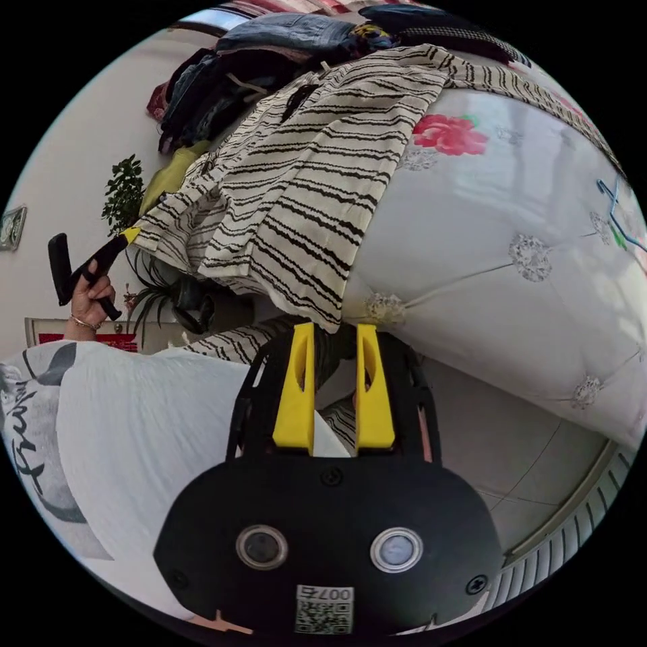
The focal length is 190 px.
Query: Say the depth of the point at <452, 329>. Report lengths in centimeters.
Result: 11 cm
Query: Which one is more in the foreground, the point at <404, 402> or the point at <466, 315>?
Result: the point at <404, 402>
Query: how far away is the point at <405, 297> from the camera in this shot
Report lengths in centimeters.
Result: 12 cm
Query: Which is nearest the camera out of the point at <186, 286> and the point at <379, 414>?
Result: the point at <379, 414>
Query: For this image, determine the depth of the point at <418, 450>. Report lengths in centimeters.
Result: 5 cm
